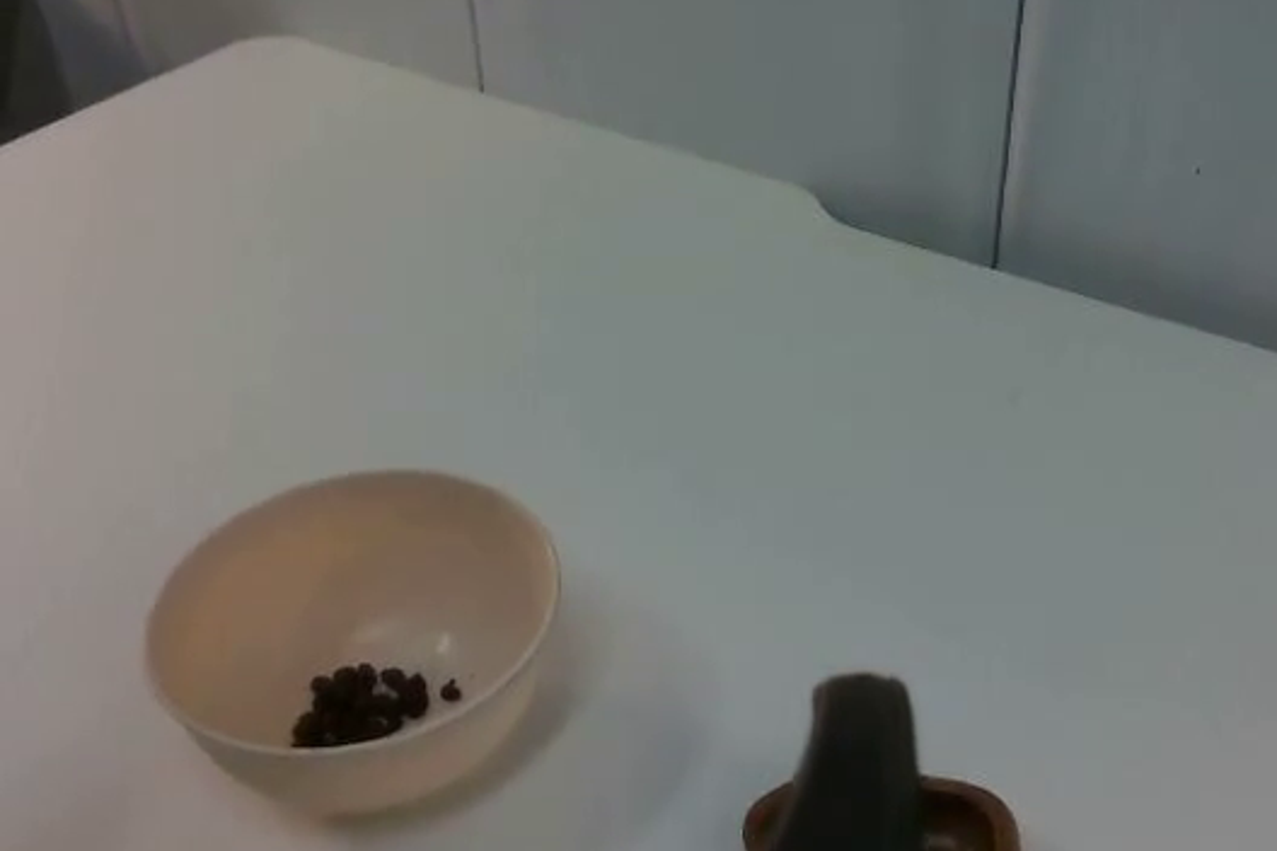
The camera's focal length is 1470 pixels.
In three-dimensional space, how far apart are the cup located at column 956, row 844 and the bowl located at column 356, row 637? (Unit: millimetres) 254
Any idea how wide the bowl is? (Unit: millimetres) 142
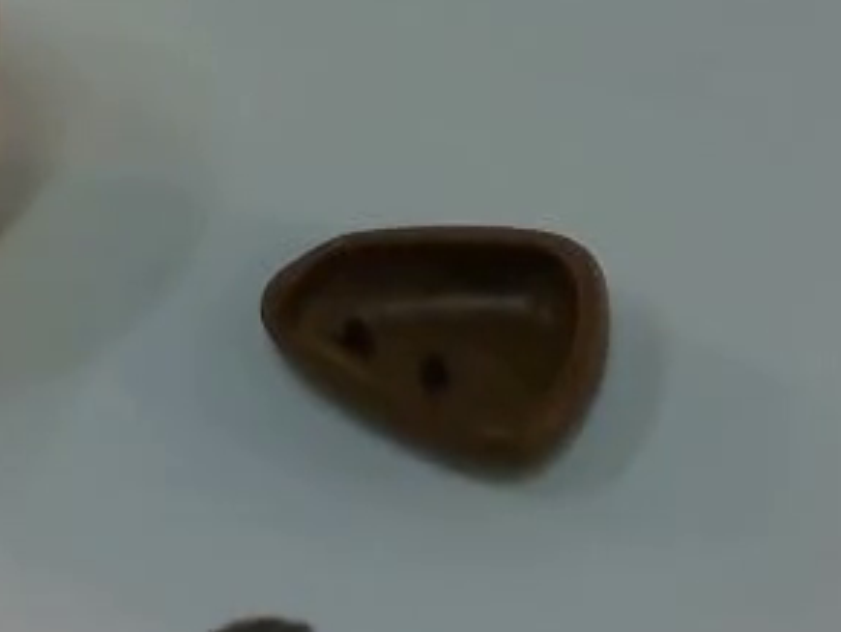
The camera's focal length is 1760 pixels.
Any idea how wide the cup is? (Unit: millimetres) 88
